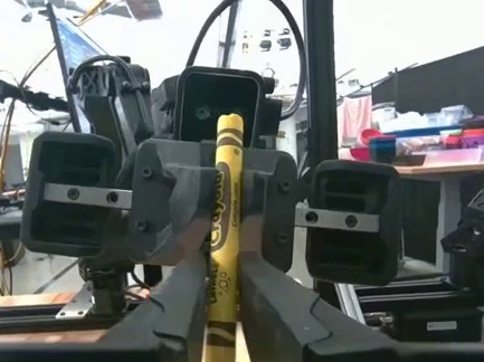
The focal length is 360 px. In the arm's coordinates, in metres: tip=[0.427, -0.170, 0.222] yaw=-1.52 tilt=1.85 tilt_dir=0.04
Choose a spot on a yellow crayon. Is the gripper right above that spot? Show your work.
Yellow crayon: at (221, 239)
Where the gripper would land: (222, 267)
Error right in the picture ≈ 0.000 m
Error up in the picture ≈ -0.009 m (as if seen from straight overhead; perspective puts the point's pixel above the landing spot)
Picture right, in the arm's axes = (cos(yaw), sin(yaw)) = (cos(-1.52), sin(-1.52)) = (0.051, -0.999)
Picture up, in the arm's axes = (-sin(yaw), cos(yaw)) = (0.999, 0.051)
Move = error right × picture right + error up × picture up = 0.000 × (0.051, -0.999) + (-0.009) × (0.999, 0.051) = (-0.009, 0.000) m
New position = tip + move = (0.427, -0.170) + (-0.009, 0.000) = (0.418, -0.170) m
Distance to move = √((-0.009)² + 0.000²) = 0.009 m
Lined up (within 0.02 m)? 0.009 < 0.02, so yes
